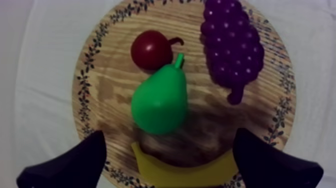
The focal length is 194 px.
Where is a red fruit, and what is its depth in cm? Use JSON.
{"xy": [149, 49], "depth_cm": 22.1}
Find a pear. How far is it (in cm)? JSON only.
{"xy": [160, 100], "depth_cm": 20.4}
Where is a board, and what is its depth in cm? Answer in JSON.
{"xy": [107, 85], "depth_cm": 28.4}
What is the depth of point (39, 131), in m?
0.331
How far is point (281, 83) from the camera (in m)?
0.217
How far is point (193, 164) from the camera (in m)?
0.254
